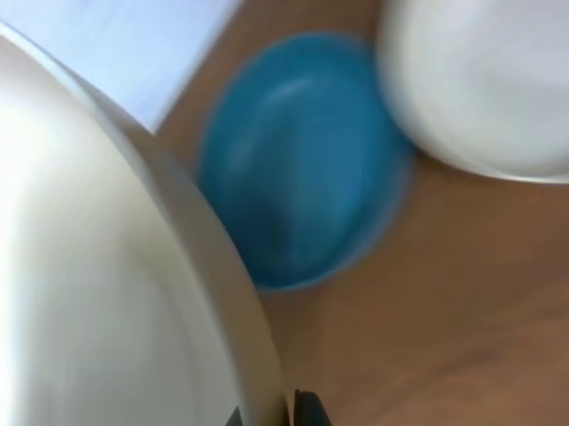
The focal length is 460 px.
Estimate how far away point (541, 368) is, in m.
0.278
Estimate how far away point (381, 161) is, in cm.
35.6
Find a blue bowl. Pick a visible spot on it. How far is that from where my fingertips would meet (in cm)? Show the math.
Where the fingertips would meet: at (266, 420), depth ≈ 9.5 cm
Blue bowl: at (307, 150), depth ≈ 40.3 cm
Forward = object depth − fingertip depth = 40.3 − 9.5 = 30.8 cm
Right of the fingertips ≈ 3.5 cm
Down from the fingertips ≈ -12.5 cm
Distance = √(forward² + right² + down²) = √(30.8² + 3.5² + (-12.5)²) = 33.4 cm
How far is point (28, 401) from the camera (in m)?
0.157
